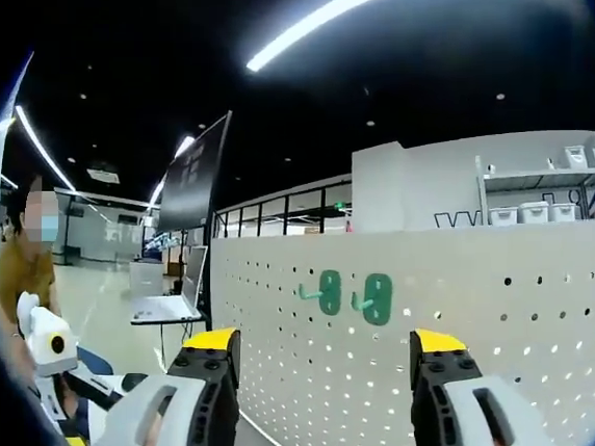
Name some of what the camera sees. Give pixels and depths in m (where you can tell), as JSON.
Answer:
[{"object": "seated person", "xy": [23, 286]}, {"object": "pegboard", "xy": [474, 349], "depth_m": 0.098}, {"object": "shelf", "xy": [538, 198]}]

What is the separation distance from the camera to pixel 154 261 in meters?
3.722

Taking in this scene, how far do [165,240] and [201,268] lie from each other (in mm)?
4074

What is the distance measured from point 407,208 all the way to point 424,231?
2652 millimetres

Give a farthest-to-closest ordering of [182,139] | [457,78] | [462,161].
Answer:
1. [182,139]
2. [462,161]
3. [457,78]

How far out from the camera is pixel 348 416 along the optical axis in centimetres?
16.0

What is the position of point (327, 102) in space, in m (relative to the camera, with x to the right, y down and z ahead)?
(0.309, -1.396, 2.252)

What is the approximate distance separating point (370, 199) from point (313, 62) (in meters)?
1.808

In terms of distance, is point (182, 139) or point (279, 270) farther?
point (182, 139)

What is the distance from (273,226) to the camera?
5.002 meters

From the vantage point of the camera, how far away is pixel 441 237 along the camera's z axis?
13.5 cm

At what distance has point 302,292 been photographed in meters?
0.228

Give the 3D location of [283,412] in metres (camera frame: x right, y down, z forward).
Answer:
(-0.030, 0.272, 0.231)

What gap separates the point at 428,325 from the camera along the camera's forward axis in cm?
13.0

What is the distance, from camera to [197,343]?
78 mm

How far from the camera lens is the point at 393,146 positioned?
103.55 inches

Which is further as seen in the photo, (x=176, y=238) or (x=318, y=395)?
(x=176, y=238)

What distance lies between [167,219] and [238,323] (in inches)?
27.22
